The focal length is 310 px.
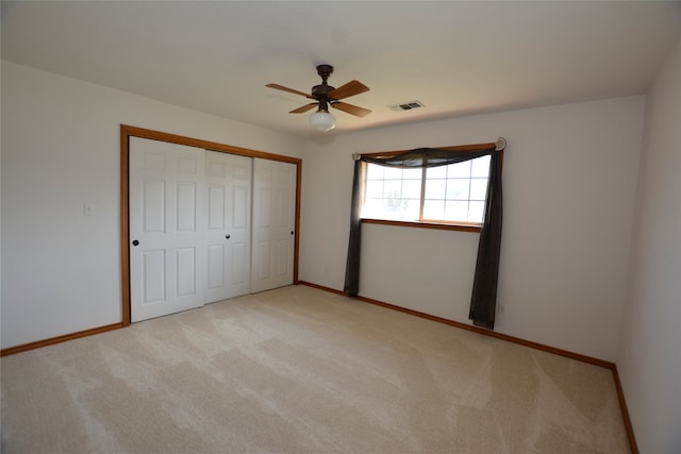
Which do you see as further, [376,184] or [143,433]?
[376,184]

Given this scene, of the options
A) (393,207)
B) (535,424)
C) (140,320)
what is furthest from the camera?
(393,207)

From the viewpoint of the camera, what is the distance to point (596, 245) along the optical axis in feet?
9.32

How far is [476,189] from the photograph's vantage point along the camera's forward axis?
3541 millimetres

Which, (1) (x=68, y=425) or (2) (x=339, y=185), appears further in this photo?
(2) (x=339, y=185)

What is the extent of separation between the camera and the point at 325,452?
1.74 m

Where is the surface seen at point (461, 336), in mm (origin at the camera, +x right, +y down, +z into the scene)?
(1301, 1180, 3352)

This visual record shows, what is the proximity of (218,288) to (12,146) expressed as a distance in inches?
95.7

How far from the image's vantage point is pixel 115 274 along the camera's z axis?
3.15 m

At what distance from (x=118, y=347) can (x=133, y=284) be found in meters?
0.72

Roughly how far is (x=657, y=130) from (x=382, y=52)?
6.59 feet

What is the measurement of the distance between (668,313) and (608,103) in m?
2.05

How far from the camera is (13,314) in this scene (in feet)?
8.55

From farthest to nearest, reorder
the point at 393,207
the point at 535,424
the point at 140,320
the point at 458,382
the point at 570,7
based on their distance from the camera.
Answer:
1. the point at 393,207
2. the point at 140,320
3. the point at 458,382
4. the point at 535,424
5. the point at 570,7

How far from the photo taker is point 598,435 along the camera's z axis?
6.37 ft

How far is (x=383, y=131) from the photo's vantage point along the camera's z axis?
164 inches

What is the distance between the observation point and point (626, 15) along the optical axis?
161cm

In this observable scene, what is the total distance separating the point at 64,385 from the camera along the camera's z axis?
221cm

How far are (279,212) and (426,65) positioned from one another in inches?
123

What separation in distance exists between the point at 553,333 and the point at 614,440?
4.10 ft

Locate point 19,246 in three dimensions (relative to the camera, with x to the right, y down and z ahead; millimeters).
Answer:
(-2682, 160, 2602)

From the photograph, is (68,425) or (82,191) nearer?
(68,425)

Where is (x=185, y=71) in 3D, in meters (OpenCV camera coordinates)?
(-1.26, -1.27, 2.54)
